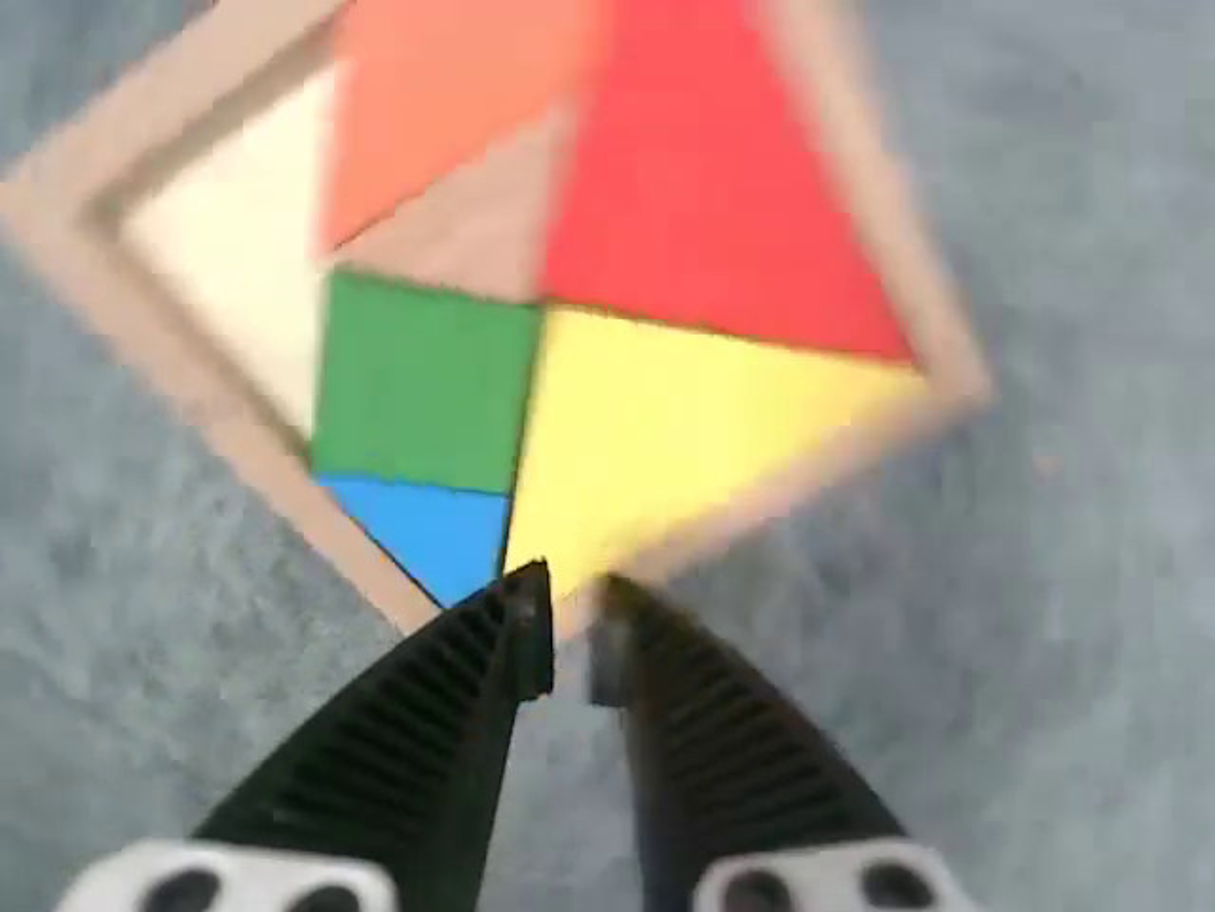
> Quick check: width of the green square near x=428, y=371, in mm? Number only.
34
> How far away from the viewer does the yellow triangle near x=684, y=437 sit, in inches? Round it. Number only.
6
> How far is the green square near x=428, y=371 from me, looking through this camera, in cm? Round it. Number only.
15
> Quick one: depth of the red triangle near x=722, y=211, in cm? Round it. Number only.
14
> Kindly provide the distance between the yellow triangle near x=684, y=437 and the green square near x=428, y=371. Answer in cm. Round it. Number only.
5
